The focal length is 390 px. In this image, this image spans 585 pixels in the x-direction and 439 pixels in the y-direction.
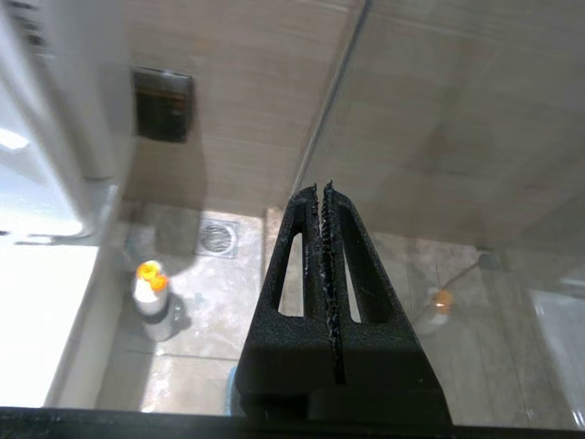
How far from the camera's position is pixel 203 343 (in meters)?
0.840

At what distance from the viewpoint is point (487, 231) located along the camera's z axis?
3.478 feet

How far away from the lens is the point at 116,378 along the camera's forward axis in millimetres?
768

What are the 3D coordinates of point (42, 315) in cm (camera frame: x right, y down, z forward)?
(-27.7, 10.6, 42.2)

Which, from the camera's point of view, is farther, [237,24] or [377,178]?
[377,178]

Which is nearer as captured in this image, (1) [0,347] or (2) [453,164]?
(1) [0,347]

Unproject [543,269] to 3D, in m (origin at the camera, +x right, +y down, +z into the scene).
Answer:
(0.719, 0.142, 1.138)

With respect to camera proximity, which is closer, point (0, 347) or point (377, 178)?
point (0, 347)

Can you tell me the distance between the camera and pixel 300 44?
0.600m

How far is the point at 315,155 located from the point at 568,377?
0.841 m

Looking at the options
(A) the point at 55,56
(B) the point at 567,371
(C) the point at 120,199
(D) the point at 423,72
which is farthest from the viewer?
(B) the point at 567,371

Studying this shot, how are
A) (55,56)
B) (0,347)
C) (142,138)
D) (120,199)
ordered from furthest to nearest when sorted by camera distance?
(142,138), (120,199), (0,347), (55,56)

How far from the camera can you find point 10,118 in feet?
0.978

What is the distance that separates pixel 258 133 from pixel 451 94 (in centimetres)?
35.2

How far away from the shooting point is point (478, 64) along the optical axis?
613mm

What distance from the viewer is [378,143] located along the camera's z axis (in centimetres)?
77.2

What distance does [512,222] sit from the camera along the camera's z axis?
101.4 centimetres

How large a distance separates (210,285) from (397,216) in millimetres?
489

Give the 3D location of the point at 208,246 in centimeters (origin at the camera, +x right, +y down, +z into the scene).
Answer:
(-21.0, 6.6, 96.6)

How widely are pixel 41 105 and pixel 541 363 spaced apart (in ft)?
3.768

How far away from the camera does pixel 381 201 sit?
943mm

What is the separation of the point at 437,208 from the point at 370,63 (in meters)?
0.471

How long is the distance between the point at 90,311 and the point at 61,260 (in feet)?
0.234
